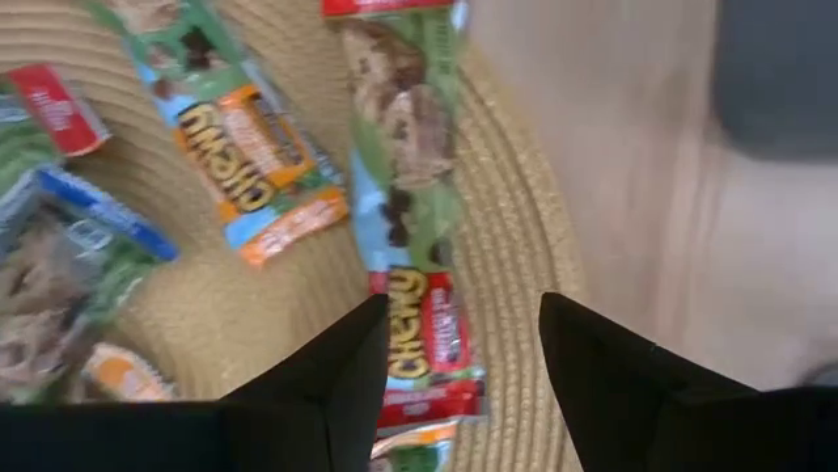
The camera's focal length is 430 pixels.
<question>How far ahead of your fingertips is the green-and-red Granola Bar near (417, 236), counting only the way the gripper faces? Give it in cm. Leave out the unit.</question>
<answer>2.7</answer>
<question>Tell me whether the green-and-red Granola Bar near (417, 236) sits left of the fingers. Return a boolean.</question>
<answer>True</answer>
